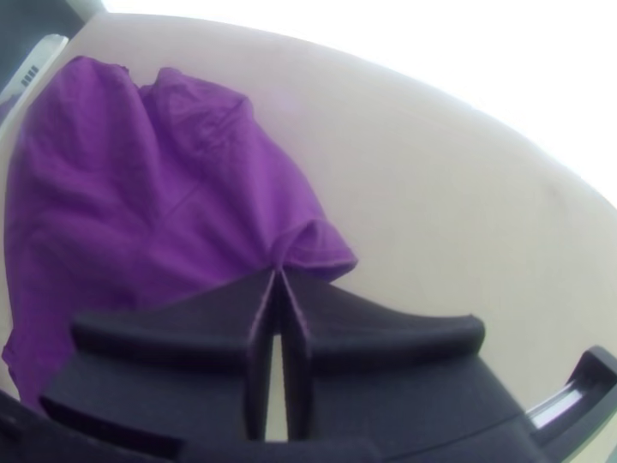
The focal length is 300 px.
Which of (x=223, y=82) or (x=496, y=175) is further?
(x=223, y=82)

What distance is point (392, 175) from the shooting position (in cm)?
22.8

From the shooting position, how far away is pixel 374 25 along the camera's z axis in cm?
28.9

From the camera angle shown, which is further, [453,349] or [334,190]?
[334,190]

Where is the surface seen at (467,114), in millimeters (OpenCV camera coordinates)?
(151, -103, 230)

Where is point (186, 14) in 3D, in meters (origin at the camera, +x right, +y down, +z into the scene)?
(-0.186, -0.337, 0.338)

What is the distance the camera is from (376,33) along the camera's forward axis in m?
0.286

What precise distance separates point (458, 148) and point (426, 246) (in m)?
0.092

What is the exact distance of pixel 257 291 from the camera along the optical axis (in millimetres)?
73

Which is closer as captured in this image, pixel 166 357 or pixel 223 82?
pixel 166 357

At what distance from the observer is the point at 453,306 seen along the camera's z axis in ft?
0.648

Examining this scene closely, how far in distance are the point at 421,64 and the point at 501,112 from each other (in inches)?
4.03

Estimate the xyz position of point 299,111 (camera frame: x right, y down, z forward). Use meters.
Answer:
(-0.007, -0.109, 0.254)

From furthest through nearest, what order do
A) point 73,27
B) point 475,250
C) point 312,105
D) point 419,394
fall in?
point 73,27 > point 312,105 > point 475,250 > point 419,394

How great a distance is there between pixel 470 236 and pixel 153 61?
42.2 cm

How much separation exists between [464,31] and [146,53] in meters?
0.433

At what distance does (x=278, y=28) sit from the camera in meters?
0.303

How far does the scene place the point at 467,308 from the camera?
195 mm

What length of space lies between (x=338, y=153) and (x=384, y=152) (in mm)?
38

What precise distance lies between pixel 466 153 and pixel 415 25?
0.631 ft

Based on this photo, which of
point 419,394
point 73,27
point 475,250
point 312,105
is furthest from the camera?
point 73,27

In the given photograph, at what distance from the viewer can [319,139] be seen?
0.800 ft

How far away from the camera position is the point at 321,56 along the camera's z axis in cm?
26.8
